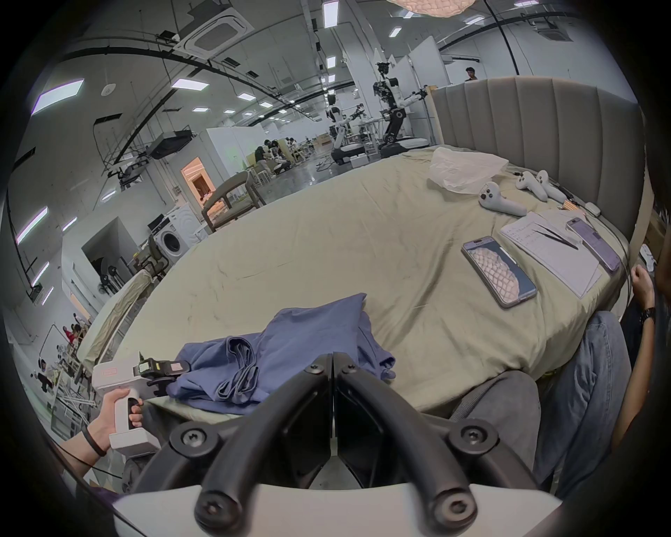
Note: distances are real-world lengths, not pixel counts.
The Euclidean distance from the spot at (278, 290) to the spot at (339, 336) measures 225 mm.
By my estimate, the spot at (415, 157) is 849 mm from the camera.
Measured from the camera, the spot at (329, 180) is 1036 mm away.
